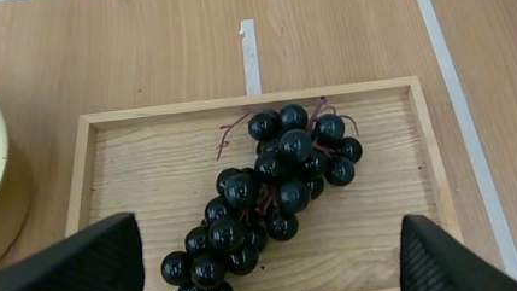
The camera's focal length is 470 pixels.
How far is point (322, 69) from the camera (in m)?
0.397
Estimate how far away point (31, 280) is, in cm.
7.6
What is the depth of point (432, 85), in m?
0.389
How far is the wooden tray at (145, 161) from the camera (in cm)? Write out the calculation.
Real size ≈ 26.0 cm
Edges: (66, 231), (448, 188)
Apparent size = √((448 − 66)² + (231 − 188)²) = 384 px
Depth = focal length × real size ÷ apparent size = 470 × 26.0 ÷ 384 = 31.8 cm
